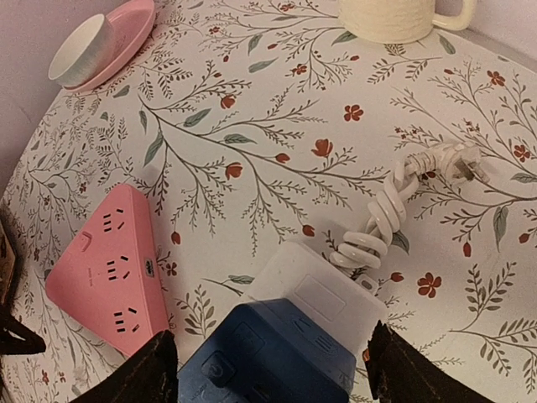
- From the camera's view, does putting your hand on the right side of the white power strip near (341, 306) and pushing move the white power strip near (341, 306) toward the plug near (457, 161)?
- No.
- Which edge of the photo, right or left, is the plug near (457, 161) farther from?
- Left.
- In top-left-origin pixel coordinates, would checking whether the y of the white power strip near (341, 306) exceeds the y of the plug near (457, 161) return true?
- Yes.
